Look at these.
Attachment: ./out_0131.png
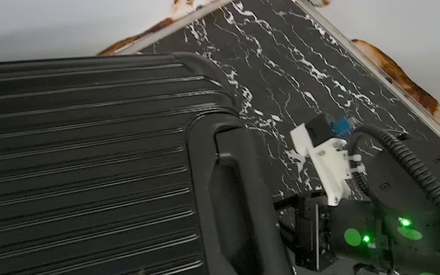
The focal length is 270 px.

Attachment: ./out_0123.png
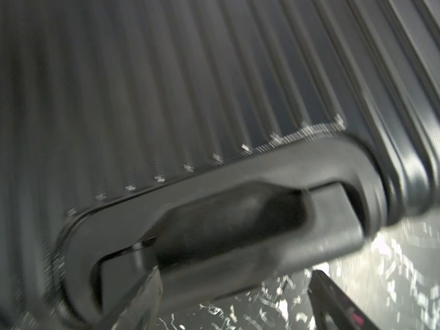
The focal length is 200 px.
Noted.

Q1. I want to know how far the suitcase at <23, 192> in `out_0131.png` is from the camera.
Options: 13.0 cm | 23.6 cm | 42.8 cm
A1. 23.6 cm

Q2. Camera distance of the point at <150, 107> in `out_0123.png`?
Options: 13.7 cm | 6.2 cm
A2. 13.7 cm

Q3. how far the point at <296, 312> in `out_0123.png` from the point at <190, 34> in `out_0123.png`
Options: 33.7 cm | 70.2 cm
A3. 33.7 cm

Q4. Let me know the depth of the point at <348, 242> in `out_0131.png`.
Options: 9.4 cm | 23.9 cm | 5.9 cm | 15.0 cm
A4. 23.9 cm

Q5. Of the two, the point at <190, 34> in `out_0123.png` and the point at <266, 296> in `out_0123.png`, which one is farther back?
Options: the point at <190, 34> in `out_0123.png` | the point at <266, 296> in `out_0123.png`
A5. the point at <266, 296> in `out_0123.png`

